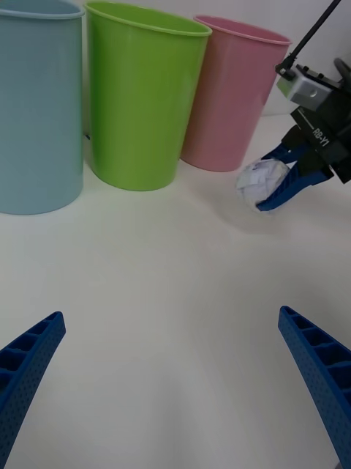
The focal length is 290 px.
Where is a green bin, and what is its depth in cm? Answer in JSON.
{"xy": [144, 78], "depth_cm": 33.7}
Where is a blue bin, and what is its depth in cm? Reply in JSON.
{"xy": [40, 54], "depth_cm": 25.5}
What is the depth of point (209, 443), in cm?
22.5
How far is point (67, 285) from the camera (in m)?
0.30
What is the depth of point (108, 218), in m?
0.39
